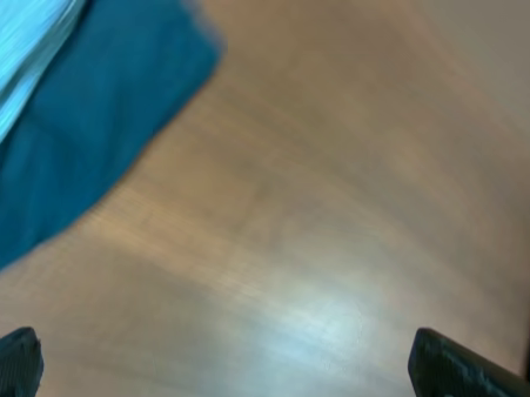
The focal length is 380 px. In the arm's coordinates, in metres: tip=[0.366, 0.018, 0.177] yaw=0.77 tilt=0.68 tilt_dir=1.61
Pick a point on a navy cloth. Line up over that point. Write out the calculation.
Navy cloth: pixel (135, 60)
Where the gripper would land: (95, 268)
Gap right in the picture ~ 0.019 m
Gap up in the picture ~ 0.142 m
Picture right, in the arm's axes = (cos(yaw), sin(yaw)) = (cos(0.77), sin(0.77)) = (0.718, 0.696)
Picture up, in the arm's axes = (-sin(yaw), cos(yaw)) = (-0.696, 0.718)
Move = gap right * picture right + gap up * picture up = 0.019 * (0.718, 0.696) + 0.142 * (-0.696, 0.718) = (-0.085, 0.115) m
Target = tip + move = (0.366, 0.018) + (-0.085, 0.115) = (0.281, 0.133) m
Length of the move = sqrt((-0.085)**2 + 0.115**2) = 0.143 m
Already lined up (within 0.02 m)? 0.143 >= 0.02, so no
